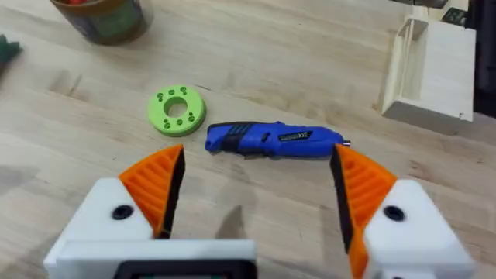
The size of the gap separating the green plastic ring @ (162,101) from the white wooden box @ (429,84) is 11.3 in.
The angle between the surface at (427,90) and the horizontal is 1 degree.
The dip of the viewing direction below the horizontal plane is 68 degrees.
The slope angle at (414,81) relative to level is 66 degrees.
